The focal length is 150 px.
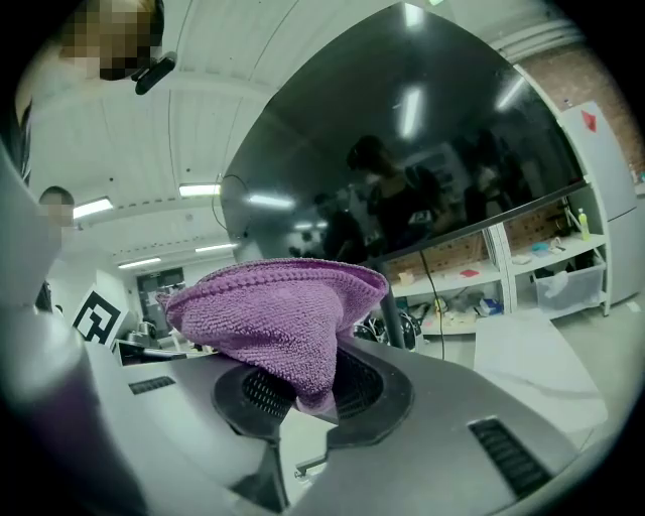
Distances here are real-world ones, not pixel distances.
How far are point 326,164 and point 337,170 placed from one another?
0.042 meters

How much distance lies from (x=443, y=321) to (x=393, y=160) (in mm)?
1620

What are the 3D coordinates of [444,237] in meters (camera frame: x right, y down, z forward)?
(0.231, -0.039, 0.232)

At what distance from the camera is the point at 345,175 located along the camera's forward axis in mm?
338

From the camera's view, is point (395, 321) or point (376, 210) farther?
point (395, 321)

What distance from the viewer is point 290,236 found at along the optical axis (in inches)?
19.34

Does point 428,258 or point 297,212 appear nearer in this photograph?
point 297,212

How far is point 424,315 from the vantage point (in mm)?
1450

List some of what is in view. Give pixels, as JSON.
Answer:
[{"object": "purple cloth", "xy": [282, 312]}]

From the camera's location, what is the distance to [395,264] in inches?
81.39

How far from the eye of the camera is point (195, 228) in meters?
3.109

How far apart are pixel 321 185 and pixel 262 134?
16.03 inches

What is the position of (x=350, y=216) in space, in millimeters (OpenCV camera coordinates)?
(75, -100, 350)

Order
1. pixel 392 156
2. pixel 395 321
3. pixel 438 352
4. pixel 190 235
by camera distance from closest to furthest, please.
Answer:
pixel 392 156, pixel 395 321, pixel 438 352, pixel 190 235

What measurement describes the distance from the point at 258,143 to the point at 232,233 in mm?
493

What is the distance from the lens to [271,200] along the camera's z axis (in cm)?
52.3

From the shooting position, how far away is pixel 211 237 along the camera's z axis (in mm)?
3927

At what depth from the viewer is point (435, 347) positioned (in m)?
1.135
